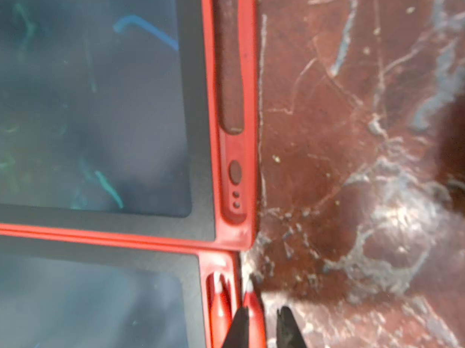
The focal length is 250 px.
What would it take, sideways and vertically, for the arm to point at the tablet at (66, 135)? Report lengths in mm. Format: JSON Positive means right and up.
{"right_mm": -79, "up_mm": 56}
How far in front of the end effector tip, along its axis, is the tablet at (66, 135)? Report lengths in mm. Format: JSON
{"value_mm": 34}
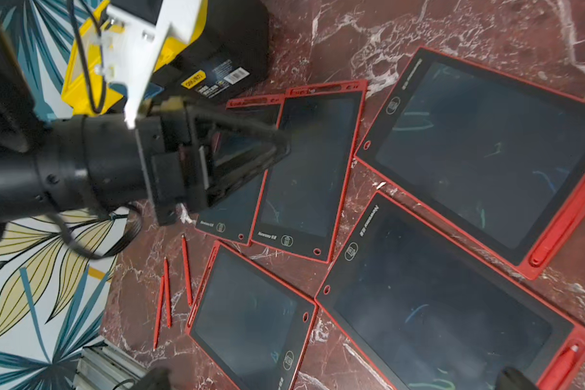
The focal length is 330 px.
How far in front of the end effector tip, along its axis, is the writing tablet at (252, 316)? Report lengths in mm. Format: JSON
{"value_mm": 264}
